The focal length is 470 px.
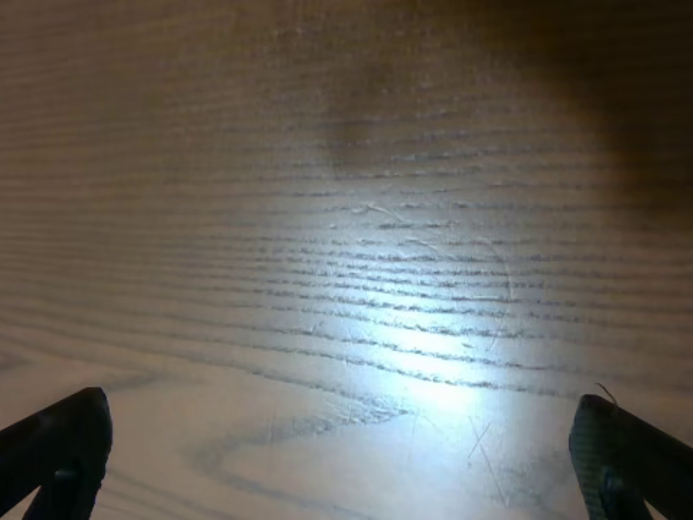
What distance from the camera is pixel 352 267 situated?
0.161 metres

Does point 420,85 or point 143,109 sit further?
point 143,109

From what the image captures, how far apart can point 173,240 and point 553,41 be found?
14.1 centimetres

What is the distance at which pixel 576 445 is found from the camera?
0.095m

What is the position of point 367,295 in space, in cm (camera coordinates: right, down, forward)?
(0.7, 1.2, 16.3)

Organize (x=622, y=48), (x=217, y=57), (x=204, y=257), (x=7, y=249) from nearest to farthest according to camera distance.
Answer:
1. (x=622, y=48)
2. (x=217, y=57)
3. (x=204, y=257)
4. (x=7, y=249)

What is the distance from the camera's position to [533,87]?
4.95 inches

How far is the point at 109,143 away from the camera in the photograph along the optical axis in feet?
0.560

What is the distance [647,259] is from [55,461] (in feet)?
0.489

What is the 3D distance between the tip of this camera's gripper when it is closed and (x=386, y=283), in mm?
71

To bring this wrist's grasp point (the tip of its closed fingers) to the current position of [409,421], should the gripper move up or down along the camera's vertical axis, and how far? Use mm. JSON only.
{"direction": "down", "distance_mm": 26}

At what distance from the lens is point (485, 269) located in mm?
147

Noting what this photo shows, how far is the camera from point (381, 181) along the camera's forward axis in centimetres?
14.7

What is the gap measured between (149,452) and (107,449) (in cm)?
15.2

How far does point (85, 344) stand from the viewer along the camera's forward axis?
0.213m

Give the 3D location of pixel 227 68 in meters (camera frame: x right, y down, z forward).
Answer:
(-0.038, -0.061, 0.148)

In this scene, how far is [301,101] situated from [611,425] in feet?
0.384

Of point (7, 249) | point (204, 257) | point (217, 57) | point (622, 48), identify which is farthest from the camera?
point (7, 249)

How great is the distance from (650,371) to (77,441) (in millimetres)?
155

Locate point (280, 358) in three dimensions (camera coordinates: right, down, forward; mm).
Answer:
(-26, 39, 184)

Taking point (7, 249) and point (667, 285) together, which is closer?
point (667, 285)

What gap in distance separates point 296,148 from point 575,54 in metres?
0.083

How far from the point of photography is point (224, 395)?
0.200 metres

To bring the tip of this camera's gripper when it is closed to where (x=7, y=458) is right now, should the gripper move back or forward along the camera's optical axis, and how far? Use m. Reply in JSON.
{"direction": "back", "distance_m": 0.028}

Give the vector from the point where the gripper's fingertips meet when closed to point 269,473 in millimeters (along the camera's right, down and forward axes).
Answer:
(-33, 61, 114)

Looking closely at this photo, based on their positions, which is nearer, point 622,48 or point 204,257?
point 622,48

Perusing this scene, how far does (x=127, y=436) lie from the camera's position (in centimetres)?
22.9
